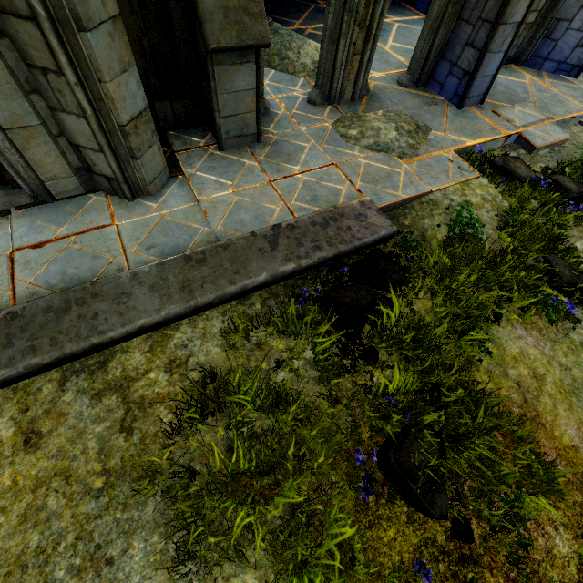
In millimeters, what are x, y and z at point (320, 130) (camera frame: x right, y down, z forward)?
(499, -2794, 5066)

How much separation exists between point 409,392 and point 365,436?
64 centimetres

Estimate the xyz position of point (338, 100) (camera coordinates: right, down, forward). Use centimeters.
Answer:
(88, -359, 548)

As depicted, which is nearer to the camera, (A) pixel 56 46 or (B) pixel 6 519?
(B) pixel 6 519

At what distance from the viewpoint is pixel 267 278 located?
3270 millimetres

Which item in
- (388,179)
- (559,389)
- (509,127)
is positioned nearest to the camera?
(559,389)

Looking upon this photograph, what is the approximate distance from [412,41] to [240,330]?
29.6 feet

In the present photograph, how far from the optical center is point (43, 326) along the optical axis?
108 inches

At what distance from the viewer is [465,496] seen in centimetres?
239

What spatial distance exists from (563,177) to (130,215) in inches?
272

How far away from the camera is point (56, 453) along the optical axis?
94.2 inches

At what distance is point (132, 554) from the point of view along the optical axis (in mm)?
1993

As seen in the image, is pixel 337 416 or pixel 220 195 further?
pixel 220 195

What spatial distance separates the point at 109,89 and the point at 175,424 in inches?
126

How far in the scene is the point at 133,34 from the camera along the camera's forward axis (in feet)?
11.6

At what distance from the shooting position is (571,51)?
22.5ft

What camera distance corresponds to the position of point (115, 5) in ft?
8.66

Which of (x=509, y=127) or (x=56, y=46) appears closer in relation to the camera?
(x=56, y=46)

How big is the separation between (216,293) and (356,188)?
2.65m

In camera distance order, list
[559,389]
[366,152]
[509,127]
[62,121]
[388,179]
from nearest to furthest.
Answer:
[62,121] → [559,389] → [388,179] → [366,152] → [509,127]

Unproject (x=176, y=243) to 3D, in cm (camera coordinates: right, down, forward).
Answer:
(-140, -58, 354)

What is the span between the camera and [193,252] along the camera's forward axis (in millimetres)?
3348

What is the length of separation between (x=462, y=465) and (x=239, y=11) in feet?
16.5
